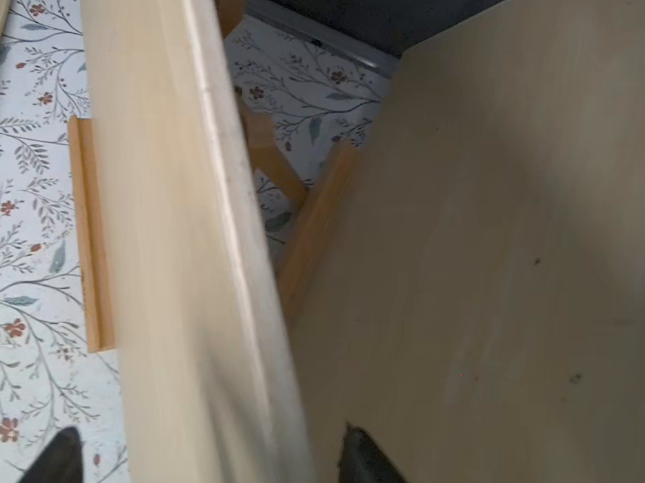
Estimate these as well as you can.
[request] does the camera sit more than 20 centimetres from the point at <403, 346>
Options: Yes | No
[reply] Yes
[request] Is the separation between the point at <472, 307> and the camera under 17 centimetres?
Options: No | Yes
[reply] No
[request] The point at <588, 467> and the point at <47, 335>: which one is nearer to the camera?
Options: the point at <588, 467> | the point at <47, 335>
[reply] the point at <588, 467>
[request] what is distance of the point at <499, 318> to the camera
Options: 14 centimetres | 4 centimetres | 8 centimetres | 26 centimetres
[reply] 26 centimetres
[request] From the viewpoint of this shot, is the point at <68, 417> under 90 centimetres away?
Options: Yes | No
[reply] Yes
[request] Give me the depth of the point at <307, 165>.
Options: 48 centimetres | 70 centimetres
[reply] 48 centimetres
